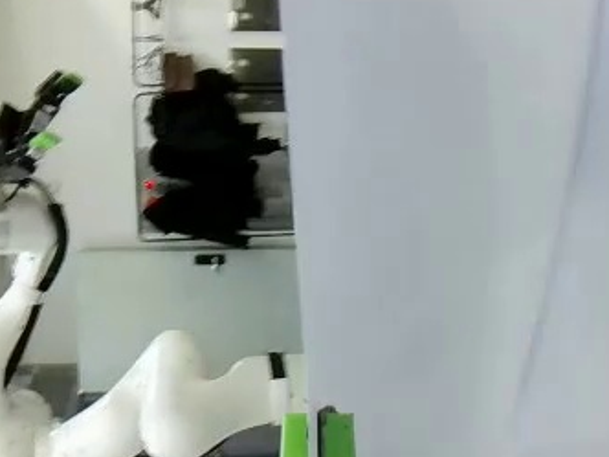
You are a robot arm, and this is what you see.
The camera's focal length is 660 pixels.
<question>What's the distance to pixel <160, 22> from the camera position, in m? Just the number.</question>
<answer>4.120</answer>
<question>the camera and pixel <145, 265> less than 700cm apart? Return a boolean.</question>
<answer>true</answer>
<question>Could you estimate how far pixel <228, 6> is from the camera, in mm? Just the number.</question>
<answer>4129</answer>
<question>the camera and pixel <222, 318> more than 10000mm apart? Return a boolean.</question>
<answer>false</answer>
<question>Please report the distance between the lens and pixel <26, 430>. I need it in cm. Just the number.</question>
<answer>101.1</answer>
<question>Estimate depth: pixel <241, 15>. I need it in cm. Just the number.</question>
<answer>416.8</answer>
